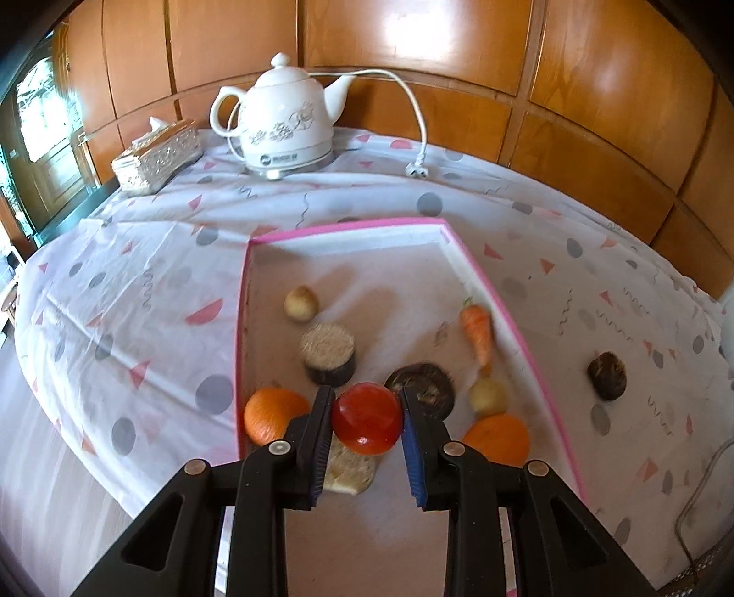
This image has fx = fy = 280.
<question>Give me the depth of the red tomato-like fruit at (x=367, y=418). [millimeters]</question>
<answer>Approx. 100 mm.</answer>
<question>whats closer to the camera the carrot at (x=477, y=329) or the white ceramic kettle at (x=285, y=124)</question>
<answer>The carrot.</answer>
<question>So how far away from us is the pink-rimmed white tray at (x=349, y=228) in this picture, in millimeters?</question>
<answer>Approx. 250 mm.</answer>
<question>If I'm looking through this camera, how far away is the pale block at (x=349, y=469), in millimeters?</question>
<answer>Approx. 130 mm.</answer>
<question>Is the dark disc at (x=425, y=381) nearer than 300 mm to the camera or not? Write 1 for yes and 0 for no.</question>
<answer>1</answer>
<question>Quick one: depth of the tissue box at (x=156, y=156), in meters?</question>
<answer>Approx. 0.345 m.</answer>
